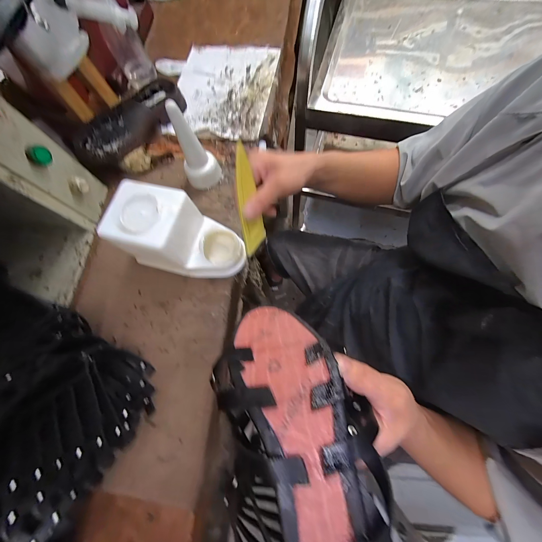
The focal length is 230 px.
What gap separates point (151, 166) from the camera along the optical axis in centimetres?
49.8

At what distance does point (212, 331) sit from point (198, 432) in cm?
15.0

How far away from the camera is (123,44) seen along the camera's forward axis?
0.512 meters

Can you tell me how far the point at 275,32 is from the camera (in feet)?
2.135

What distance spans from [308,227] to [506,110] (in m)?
0.795

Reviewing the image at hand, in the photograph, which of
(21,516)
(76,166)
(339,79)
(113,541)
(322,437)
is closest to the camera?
(322,437)

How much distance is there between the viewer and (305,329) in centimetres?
21.1

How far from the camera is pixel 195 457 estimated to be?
34.5 centimetres

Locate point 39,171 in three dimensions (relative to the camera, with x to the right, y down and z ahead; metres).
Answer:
(-0.362, -0.156, 0.364)

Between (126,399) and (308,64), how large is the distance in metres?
0.654

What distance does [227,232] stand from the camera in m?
0.417

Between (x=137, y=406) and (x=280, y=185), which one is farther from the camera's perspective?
(x=137, y=406)

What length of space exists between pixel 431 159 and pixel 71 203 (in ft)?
1.902

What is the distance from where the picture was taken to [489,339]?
0.205 meters

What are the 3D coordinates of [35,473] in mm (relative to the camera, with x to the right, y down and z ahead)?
(-261, 225, 257)

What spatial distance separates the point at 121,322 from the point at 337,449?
1.329 feet

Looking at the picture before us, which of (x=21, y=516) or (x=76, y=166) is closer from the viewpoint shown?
(x=21, y=516)

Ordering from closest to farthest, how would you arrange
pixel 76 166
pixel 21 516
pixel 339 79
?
pixel 21 516
pixel 76 166
pixel 339 79

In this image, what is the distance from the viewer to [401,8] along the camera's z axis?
546mm

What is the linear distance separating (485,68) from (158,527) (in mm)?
987

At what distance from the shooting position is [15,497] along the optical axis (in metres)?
0.253

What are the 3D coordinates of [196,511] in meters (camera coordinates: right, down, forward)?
(-0.105, 0.338, 0.327)

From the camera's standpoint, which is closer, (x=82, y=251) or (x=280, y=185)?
(x=280, y=185)
